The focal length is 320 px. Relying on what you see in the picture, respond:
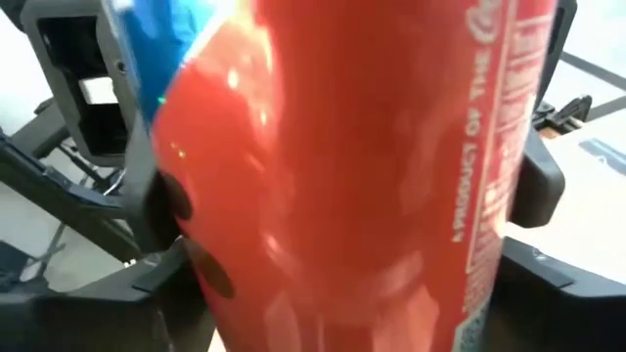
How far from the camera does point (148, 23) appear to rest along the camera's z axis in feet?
0.16

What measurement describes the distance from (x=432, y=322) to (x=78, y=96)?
0.14 meters

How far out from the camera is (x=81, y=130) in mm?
122

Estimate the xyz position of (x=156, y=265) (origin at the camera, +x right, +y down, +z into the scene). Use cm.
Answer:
(-3.4, 2.0, 6.9)

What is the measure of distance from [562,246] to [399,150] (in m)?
0.48

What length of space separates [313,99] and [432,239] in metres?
0.03

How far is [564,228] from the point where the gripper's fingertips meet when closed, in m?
0.45

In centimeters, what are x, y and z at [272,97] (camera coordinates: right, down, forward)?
(-0.6, -1.2, 4.7)

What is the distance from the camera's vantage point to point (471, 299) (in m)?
0.07

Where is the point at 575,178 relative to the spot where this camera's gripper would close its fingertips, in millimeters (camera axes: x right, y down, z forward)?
(376, -14, 351)

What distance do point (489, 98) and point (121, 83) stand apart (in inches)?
4.26

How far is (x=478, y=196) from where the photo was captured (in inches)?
2.20

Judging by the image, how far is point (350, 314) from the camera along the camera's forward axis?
6.1cm

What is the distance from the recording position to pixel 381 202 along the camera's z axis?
0.05m

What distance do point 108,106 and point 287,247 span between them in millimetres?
115

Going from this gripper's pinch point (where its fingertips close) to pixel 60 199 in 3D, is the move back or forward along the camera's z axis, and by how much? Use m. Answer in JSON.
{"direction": "forward", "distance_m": 0.280}

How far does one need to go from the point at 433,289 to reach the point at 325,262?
2.3 centimetres

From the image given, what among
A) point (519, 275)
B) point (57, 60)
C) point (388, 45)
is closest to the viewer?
point (388, 45)

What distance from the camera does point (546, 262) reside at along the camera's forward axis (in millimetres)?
71

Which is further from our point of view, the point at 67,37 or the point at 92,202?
the point at 92,202

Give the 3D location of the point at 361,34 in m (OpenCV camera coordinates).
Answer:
(0.007, -0.019, 0.042)

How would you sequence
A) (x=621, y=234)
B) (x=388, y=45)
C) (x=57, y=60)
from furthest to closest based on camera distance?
(x=621, y=234)
(x=57, y=60)
(x=388, y=45)

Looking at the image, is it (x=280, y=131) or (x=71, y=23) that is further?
(x=71, y=23)

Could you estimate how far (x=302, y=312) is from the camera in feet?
0.20

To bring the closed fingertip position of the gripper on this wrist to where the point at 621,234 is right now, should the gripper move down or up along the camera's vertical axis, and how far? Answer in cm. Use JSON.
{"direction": "down", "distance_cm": 5.6}

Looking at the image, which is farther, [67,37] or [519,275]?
[67,37]

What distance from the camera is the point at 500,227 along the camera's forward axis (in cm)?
6.2
